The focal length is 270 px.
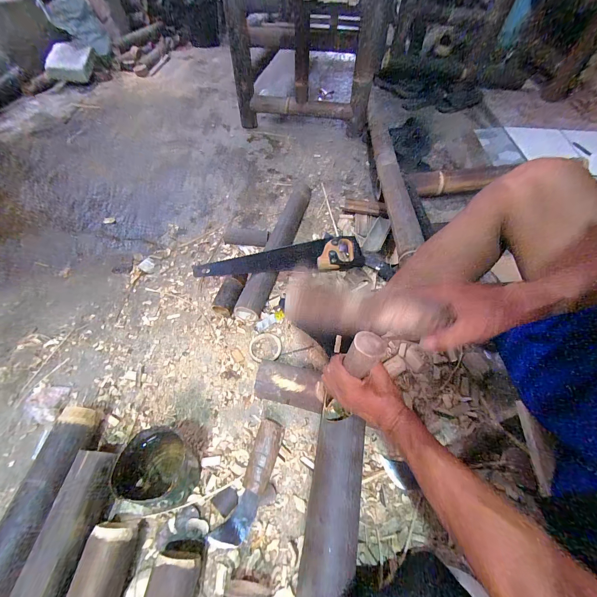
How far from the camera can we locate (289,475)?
0.490 m

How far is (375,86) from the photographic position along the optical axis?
3.936 ft

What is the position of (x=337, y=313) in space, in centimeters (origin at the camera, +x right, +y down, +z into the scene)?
(4.2, 1.7, 28.9)

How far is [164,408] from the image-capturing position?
0.552m

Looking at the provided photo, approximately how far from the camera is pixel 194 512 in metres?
0.446

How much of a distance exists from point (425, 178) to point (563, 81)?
0.927m

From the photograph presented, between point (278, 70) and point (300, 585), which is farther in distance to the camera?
point (278, 70)

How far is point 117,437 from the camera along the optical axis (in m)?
0.516

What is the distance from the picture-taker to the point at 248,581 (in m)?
0.398

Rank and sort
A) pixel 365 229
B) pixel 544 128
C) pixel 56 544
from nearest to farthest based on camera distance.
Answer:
1. pixel 56 544
2. pixel 365 229
3. pixel 544 128

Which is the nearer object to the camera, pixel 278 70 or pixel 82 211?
pixel 82 211

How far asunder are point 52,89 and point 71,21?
1.122 ft

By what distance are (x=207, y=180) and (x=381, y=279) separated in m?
0.752

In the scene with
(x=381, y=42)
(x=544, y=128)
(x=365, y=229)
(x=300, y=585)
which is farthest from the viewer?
(x=544, y=128)

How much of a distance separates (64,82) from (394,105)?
167.4cm

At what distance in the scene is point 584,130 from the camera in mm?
1088

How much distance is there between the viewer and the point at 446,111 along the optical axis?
3.935 feet

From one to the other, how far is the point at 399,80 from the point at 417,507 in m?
1.528

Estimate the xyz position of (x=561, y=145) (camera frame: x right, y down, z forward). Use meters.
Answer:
(1.108, -0.645, 1.131)

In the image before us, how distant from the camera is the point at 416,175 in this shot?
889 mm

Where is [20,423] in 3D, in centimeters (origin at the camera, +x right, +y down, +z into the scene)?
(-54.2, 24.4, 52.4)

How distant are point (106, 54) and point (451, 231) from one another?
6.834 ft

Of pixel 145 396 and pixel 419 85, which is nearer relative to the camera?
pixel 145 396
